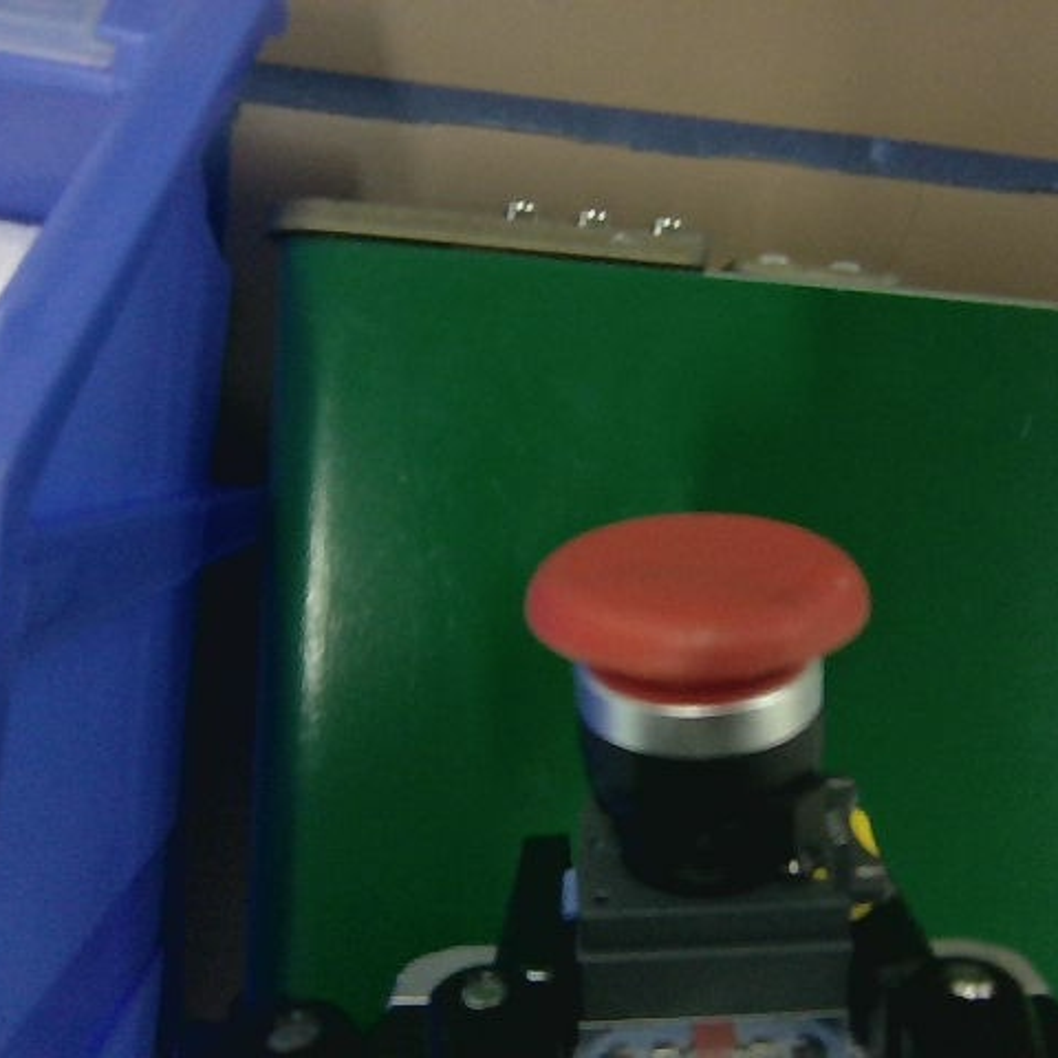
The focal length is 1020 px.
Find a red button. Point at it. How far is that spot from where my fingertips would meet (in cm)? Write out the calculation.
Where the fingertips would meet: at (693, 899), depth: about 16.0 cm
Red button: at (675, 605), depth: about 13.3 cm
Ahead = object depth - fingertip depth = 13.3 - 16.0 = -2.7 cm
Right of the fingertips: about -0.4 cm
Down from the fingertips: about -4.8 cm
Distance = sqrt(ahead^2 + right^2 + down^2) = sqrt((-2.7)^2 + (-0.4)^2 + (-4.8)^2) = 5.5 cm
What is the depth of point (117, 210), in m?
0.149
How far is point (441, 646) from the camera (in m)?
0.181
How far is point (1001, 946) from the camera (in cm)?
19.7
